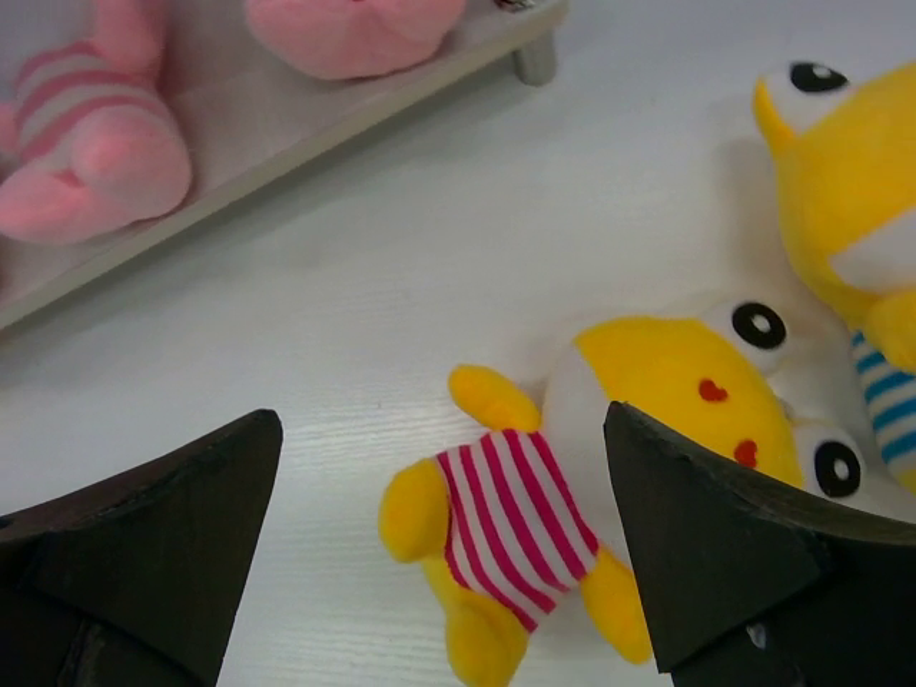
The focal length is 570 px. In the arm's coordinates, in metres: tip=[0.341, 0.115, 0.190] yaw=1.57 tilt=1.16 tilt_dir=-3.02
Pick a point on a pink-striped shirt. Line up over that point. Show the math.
Pink-striped shirt: pixel (501, 523)
Spot straight below the gripper: (515, 452)
Gap right in the image ≈ -0.005 m
Gap up in the image ≈ -0.029 m
Image right, in the arm's axes = (cos(yaw), sin(yaw)) = (cos(1.57), sin(1.57)) = (0.001, 1.000)
Image up, in the arm's axes = (-sin(yaw), cos(yaw)) = (-1.000, 0.001)
Move = gap right × image right + gap up × image up = -0.005 × (0.001, 1.000) + (-0.029) × (-1.000, 0.001) = (0.029, -0.005) m
New position = tip + move = (0.341, 0.115) + (0.029, -0.005) = (0.370, 0.110) m
Distance to move = √(0.029² + (-0.005)²) = 0.029 m
Lined up already (within 0.02 m)? 0.029 ≥ 0.02, so no
